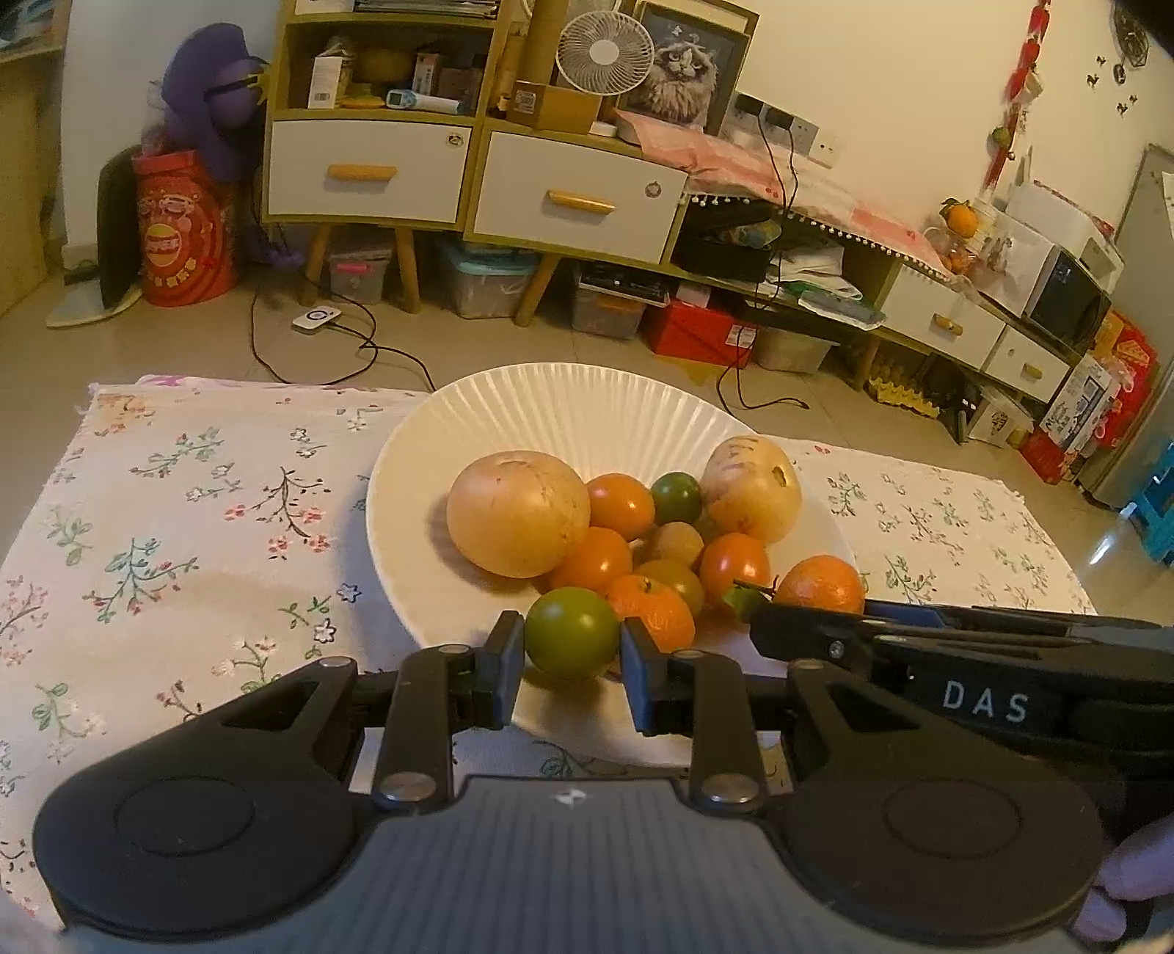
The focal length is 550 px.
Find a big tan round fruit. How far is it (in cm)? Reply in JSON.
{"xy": [519, 508], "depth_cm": 17.9}
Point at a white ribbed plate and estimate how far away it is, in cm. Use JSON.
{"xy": [601, 419], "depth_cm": 27.8}
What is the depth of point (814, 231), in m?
0.976
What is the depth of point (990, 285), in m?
1.121
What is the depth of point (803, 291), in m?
0.977
